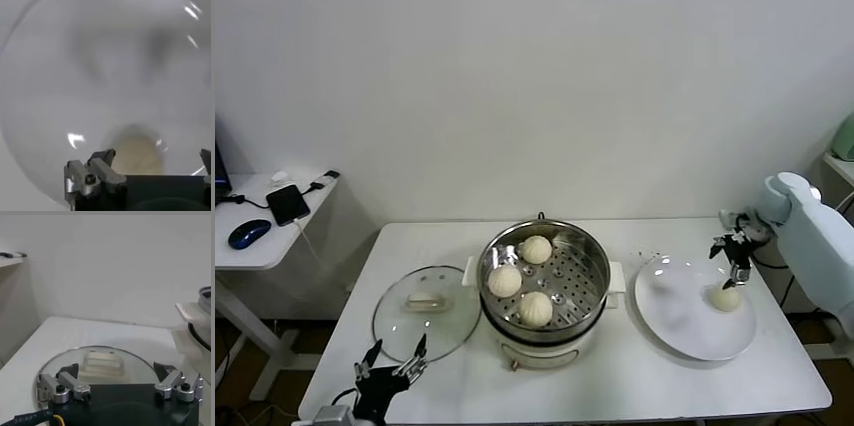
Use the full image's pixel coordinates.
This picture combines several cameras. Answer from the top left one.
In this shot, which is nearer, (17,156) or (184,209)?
(184,209)

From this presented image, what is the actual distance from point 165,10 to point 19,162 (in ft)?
0.922

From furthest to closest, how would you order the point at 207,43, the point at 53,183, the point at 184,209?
the point at 53,183 → the point at 207,43 → the point at 184,209

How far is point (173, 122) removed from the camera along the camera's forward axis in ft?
1.038

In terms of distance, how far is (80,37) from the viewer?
1.019ft

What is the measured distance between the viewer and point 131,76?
315 mm

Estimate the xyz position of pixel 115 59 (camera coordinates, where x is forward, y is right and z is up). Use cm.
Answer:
(31.5, 1.5, 6.3)

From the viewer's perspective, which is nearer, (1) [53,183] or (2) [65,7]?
(2) [65,7]

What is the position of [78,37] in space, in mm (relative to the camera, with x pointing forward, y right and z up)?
(311, -34, 89)

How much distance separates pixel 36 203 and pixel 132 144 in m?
0.154

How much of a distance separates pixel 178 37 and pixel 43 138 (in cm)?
22.9

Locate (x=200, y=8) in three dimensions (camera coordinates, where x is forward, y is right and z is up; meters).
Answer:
(0.307, 0.137, 0.140)

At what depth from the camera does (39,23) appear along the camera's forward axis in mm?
299

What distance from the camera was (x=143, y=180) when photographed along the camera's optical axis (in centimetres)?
15.9

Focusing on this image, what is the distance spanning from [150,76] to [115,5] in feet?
0.344

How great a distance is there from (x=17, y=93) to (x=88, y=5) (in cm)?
14.4

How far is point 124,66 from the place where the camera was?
1.033 feet

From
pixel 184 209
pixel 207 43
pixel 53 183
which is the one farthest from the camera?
pixel 53 183

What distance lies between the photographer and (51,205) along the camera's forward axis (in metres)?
0.336

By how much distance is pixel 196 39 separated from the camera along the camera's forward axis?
0.299 metres

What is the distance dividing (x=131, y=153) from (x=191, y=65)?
0.151 m

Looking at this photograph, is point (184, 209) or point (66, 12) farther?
point (66, 12)

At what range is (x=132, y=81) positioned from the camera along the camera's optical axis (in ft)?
1.037
